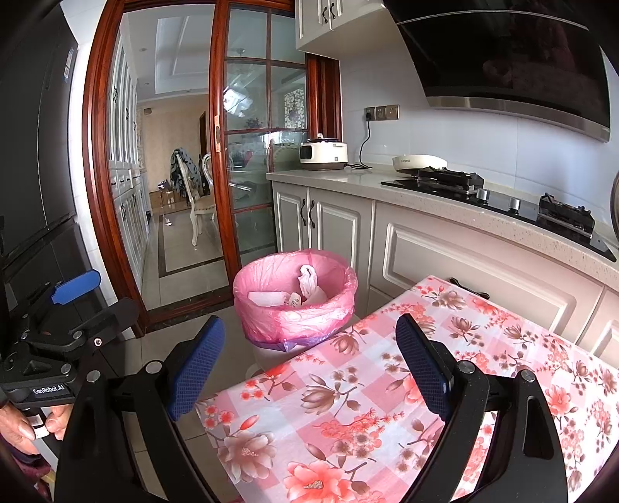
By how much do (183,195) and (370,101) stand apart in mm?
2197

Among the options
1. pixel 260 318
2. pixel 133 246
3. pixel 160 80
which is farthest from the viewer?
pixel 160 80

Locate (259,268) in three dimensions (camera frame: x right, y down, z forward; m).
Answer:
(-0.123, 0.029, 0.552)

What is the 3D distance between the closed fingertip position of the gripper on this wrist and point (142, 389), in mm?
94

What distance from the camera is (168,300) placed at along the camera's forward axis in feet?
5.05

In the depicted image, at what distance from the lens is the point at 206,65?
2988 millimetres

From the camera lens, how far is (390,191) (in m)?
0.66

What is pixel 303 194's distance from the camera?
1089 mm

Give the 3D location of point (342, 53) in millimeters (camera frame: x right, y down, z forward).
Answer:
(207, -1334, 1146)

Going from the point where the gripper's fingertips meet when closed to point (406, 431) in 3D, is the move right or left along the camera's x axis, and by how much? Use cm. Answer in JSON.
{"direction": "right", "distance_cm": 12.4}

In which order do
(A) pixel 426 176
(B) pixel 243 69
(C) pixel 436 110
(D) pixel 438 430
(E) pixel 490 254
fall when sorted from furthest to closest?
(B) pixel 243 69
(C) pixel 436 110
(A) pixel 426 176
(E) pixel 490 254
(D) pixel 438 430

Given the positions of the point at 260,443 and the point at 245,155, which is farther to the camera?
the point at 245,155

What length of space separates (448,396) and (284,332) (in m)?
0.34

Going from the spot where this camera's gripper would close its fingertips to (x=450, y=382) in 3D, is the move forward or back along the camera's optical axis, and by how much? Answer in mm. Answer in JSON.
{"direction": "back", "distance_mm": 61}

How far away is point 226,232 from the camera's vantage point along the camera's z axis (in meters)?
1.41

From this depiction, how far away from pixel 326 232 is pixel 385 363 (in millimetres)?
734

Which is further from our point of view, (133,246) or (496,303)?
(133,246)

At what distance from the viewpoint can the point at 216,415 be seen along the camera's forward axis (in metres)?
0.27

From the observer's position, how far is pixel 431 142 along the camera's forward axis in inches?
40.08

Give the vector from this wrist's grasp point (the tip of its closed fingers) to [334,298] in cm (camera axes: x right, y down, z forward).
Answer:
(3.9, 3.7, 27.3)

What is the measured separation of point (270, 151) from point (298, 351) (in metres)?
1.37

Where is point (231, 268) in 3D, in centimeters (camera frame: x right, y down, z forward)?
(-52.2, 8.4, 151.0)

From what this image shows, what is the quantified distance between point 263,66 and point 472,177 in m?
1.38

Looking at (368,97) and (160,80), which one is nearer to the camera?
(368,97)

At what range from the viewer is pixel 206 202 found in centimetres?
251.1

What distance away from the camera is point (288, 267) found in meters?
0.59

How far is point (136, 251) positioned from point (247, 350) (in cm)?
148.7
